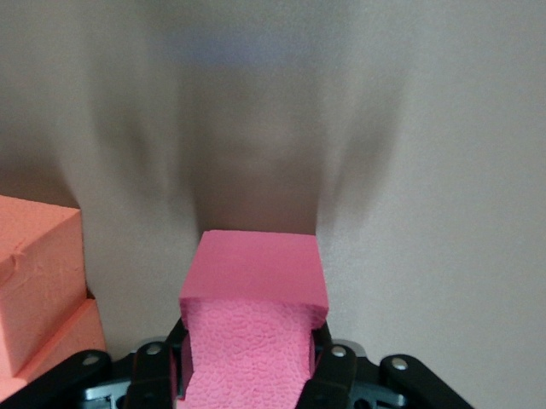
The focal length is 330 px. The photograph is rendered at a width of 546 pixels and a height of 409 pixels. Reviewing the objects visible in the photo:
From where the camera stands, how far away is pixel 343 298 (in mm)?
191

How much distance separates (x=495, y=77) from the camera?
14.1 centimetres

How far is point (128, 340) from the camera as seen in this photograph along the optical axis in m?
0.216

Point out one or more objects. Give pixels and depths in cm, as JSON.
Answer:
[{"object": "red block", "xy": [254, 281], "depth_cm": 13.3}]

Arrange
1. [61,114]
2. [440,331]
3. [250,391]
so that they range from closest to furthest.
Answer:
[250,391], [61,114], [440,331]

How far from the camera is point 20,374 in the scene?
157 mm

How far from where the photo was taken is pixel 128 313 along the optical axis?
207 mm

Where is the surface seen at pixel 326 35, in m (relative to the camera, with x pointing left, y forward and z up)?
(-0.022, 0.140, 0.074)

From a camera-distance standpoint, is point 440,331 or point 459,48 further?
point 440,331

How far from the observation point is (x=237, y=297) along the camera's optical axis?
0.123 m

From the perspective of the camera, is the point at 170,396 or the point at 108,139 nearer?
the point at 170,396

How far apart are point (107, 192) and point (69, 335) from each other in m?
0.084

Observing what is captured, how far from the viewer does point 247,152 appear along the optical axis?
0.530 ft

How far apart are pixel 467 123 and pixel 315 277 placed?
0.099 metres

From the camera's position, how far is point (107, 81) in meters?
0.153

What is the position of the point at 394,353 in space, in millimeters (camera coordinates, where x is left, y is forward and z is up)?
(-74, 204, -90)

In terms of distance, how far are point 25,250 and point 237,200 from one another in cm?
9.7

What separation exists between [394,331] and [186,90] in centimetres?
17.7
